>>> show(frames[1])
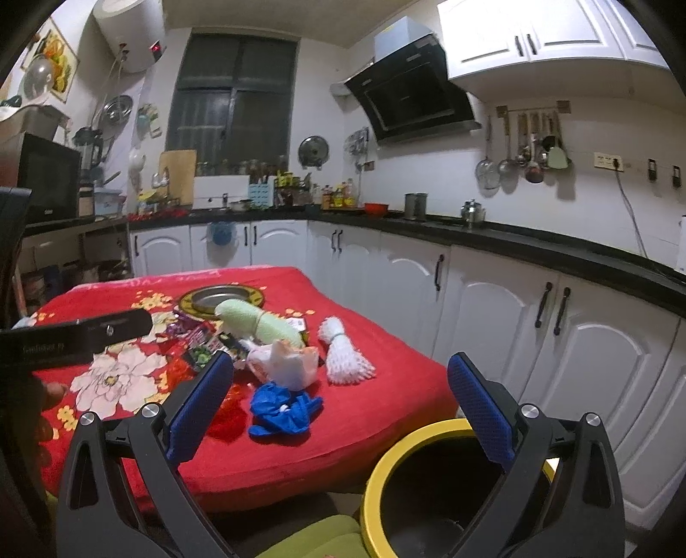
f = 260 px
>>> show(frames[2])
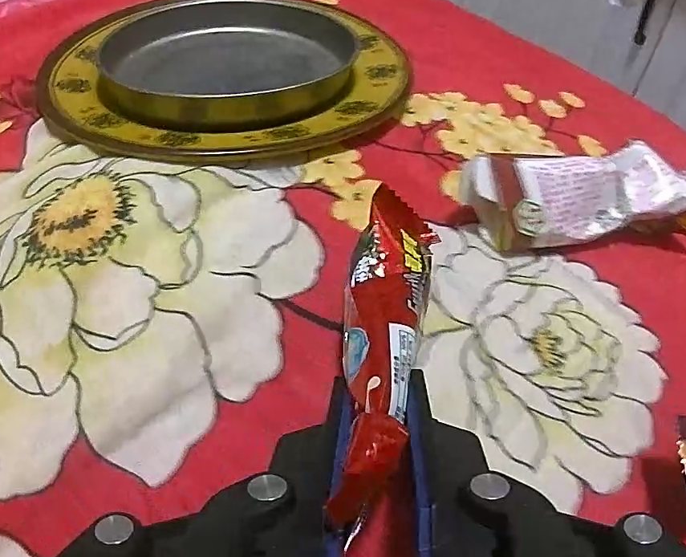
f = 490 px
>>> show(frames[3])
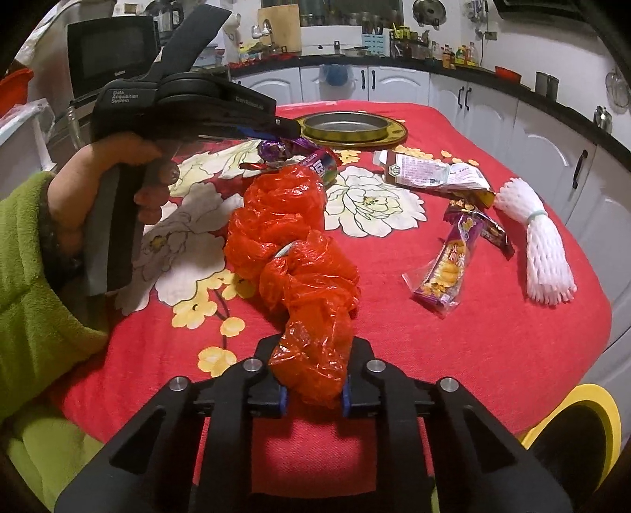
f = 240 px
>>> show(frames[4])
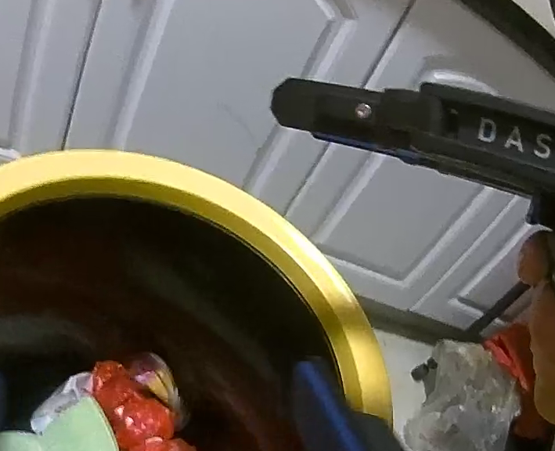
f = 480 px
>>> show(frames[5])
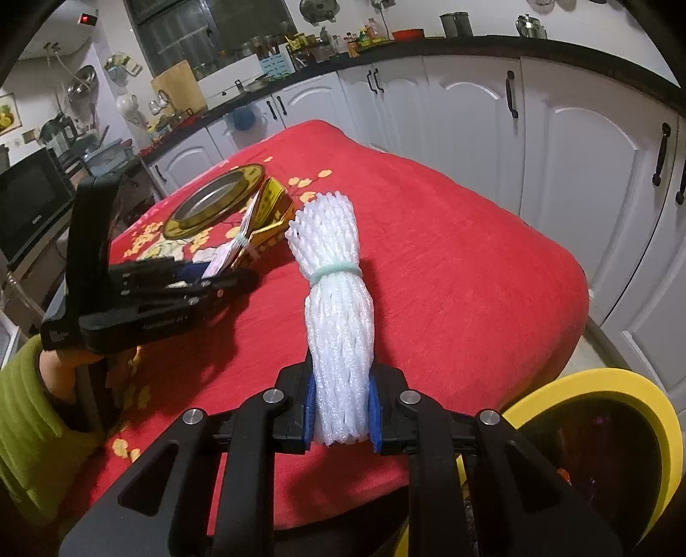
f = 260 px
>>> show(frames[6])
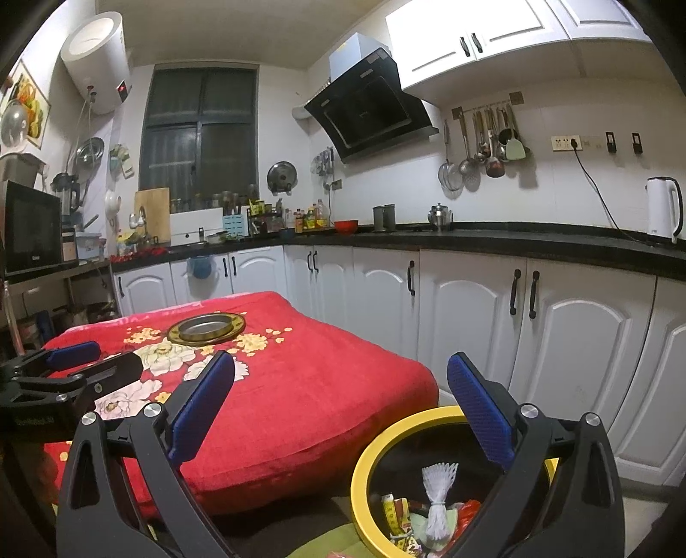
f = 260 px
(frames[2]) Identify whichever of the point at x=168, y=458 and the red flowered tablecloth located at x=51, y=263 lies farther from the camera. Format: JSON {"answer": "red flowered tablecloth located at x=51, y=263"}
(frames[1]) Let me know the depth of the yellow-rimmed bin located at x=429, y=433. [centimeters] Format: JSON {"answer_cm": 29.6}
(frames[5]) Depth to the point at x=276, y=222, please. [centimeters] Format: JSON {"answer_cm": 20.9}
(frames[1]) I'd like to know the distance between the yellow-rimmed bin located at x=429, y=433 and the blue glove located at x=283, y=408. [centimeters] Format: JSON {"answer_cm": 19.9}
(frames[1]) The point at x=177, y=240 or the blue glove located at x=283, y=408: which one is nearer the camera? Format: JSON {"answer": "blue glove located at x=283, y=408"}
